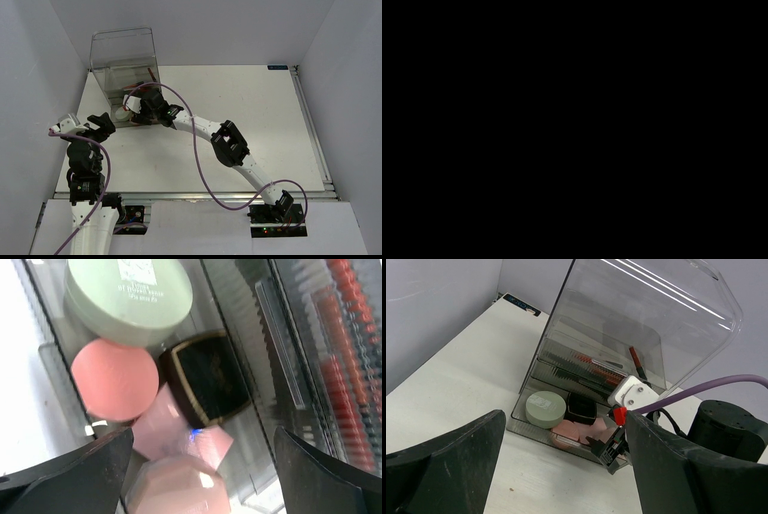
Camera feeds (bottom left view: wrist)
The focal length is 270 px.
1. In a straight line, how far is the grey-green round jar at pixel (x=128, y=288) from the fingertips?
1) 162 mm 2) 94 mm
2) 94 mm
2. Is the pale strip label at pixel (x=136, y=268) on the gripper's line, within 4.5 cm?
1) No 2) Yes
1) No
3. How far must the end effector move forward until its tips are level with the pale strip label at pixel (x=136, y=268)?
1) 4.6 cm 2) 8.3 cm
2) 8.3 cm
